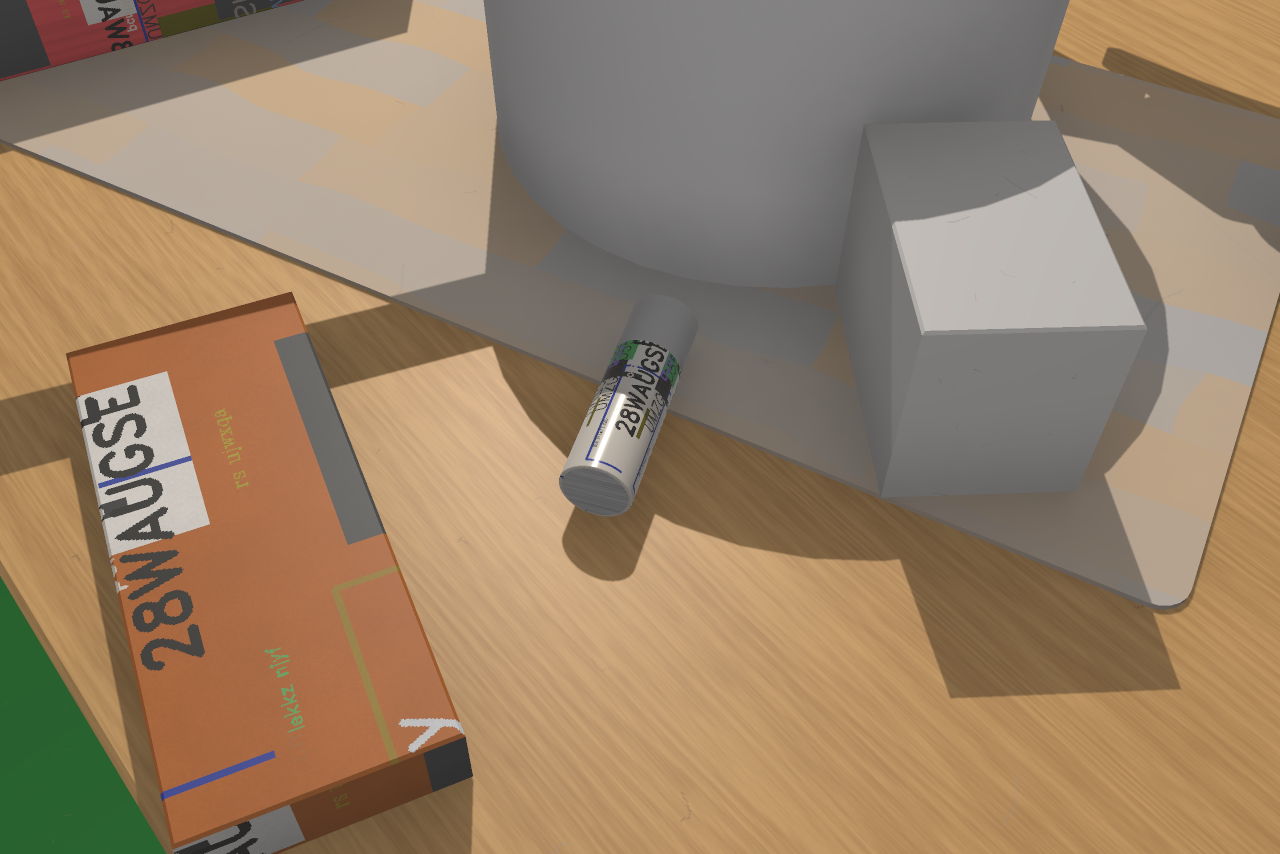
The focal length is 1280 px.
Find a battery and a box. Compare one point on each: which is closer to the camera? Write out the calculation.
Battery: at (629, 407), depth ≈ 35.3 cm
Box: at (257, 587), depth ≈ 31.4 cm
Compare the depths: 31.4 < 35.3
Closer to the camera: box
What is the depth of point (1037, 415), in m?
0.34
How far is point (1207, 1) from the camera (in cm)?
53.8
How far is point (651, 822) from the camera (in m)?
0.30
